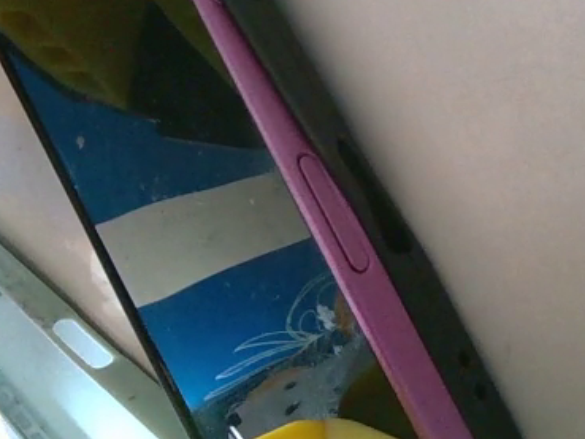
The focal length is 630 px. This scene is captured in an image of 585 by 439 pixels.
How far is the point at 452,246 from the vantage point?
8.6cm

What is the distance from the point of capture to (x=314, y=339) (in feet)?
0.323

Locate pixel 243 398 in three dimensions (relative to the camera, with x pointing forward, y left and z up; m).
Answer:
(0.113, 0.009, -0.033)

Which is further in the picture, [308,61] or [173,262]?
[173,262]

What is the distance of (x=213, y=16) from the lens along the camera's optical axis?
0.088m

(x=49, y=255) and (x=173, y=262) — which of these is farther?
(x=49, y=255)

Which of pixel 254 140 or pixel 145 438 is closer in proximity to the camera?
pixel 254 140

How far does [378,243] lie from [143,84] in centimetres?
5.3

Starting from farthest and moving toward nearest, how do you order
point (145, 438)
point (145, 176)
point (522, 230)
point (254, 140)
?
point (145, 438), point (145, 176), point (254, 140), point (522, 230)

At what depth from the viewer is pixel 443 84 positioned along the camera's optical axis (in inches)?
3.15

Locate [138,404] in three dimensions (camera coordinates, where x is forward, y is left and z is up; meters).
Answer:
(0.152, 0.037, -0.045)

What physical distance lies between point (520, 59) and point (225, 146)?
0.165 feet

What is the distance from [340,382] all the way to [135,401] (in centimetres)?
7.6

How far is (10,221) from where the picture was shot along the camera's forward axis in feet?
0.638

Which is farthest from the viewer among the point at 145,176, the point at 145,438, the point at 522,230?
the point at 145,438

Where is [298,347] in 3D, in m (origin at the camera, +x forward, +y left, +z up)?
(0.101, -0.001, -0.021)

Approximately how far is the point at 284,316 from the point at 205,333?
0.078ft

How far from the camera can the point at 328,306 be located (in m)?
0.096

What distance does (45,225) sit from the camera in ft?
0.584

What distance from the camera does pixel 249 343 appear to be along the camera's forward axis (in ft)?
0.364

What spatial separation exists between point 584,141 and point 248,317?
64 millimetres

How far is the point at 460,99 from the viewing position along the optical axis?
3.11 inches

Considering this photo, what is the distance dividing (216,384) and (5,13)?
0.084 meters
